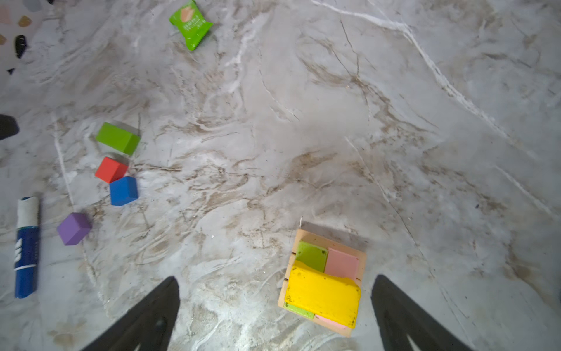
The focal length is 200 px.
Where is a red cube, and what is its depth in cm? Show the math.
Location: (112, 170)
Edges: (100, 165), (122, 176)
Size in the image = √((122 - 100)² + (176 - 165)²) = 25 px
True size ≈ 3.5 cm
Depth = focal length · true size / size in the image = 200 · 3.5 / 25 = 28.0 cm
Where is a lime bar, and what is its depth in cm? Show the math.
Location: (114, 137)
Edges: (99, 130), (136, 146)
Size in the image = √((136 - 99)² + (146 - 130)²) = 40 px
True size ≈ 6.3 cm
Depth = focal length · true size / size in the image = 200 · 6.3 / 40 = 31.5 cm
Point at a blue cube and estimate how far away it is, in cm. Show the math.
Location: (123, 189)
Edges: (121, 178), (125, 203)
Size in the image = √((125 - 121)² + (203 - 178)²) = 25 px
True size ≈ 3.4 cm
Depth = focal length · true size / size in the image = 200 · 3.4 / 25 = 27.2 cm
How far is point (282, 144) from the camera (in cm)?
26.1
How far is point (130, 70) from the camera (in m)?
0.34
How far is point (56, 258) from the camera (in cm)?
27.8
